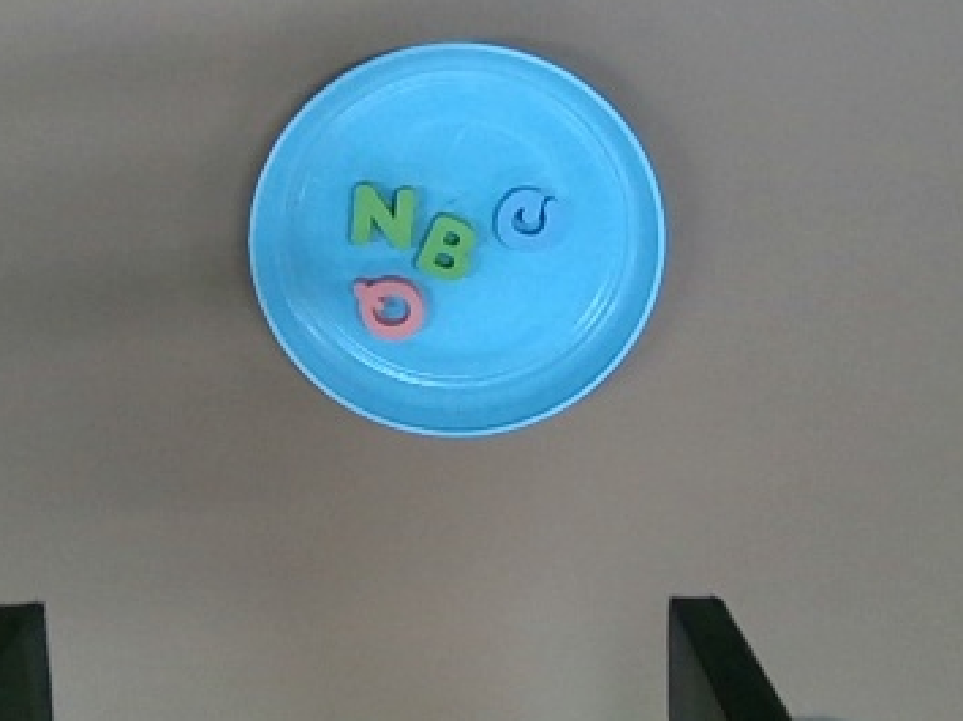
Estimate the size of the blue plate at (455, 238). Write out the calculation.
Actual size ≈ 19.7 cm
Edge pixels: (251, 239), (665, 239)
Size in the image = 665 − 251 = 414 px
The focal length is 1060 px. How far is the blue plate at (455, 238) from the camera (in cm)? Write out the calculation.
Distance from the camera = focal length × actual size / size in the image = 1060 × 19.7 / 414 = 50.4 cm
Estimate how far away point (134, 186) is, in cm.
52.1
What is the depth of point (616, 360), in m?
0.518
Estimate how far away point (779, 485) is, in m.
0.567
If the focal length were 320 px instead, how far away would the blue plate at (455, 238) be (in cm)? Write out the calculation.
Distance from the camera = focal length × actual size / size in the image = 320 × 19.7 / 414 = 15.2 cm
